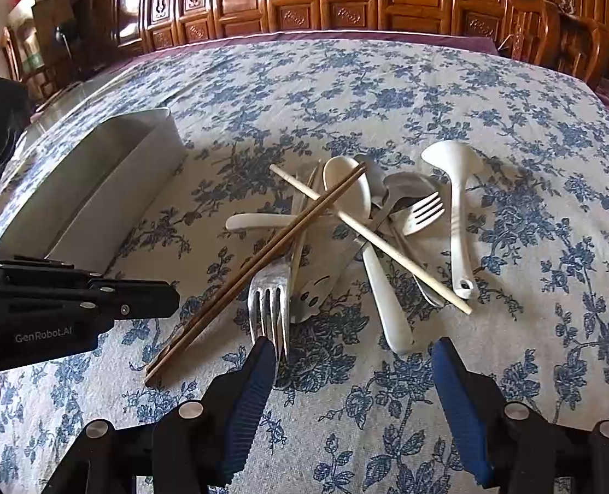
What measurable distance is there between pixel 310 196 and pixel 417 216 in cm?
7.8

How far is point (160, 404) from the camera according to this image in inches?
6.55

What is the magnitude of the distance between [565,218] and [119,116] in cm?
45.9

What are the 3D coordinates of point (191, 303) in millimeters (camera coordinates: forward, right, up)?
(210, -75, -36)

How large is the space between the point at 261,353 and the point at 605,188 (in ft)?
1.130

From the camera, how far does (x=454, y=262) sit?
0.642 feet

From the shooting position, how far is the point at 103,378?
18.0 centimetres

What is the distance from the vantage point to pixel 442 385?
0.098m

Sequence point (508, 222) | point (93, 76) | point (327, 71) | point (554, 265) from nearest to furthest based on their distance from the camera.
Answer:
1. point (554, 265)
2. point (508, 222)
3. point (327, 71)
4. point (93, 76)

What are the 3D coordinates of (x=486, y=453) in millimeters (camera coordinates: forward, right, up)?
(57, 40, -47)

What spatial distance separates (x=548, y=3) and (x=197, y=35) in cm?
138.0

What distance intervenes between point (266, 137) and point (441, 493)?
1.075ft

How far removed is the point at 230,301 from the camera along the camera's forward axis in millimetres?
197

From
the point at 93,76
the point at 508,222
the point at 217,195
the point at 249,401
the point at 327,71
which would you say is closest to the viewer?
the point at 249,401

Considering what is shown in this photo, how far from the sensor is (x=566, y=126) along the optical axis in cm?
30.6

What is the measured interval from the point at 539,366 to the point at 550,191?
0.557 ft

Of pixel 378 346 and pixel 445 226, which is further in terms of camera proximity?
pixel 445 226

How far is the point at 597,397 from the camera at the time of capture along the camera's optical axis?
12.2cm

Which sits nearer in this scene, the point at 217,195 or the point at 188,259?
the point at 188,259

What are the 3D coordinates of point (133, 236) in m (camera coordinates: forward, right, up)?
(0.264, -0.148, 0.011)

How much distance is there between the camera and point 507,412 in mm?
66

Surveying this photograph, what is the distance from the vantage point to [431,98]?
359 millimetres
